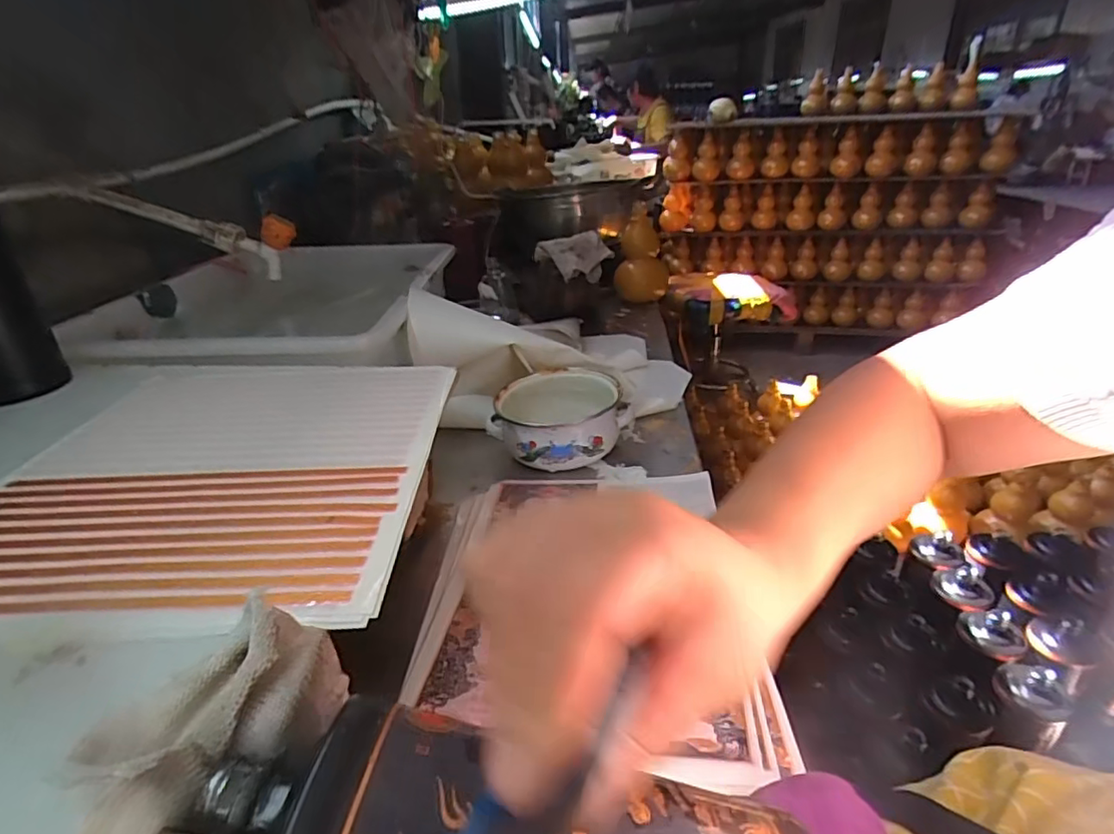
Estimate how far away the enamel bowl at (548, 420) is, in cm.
63.8
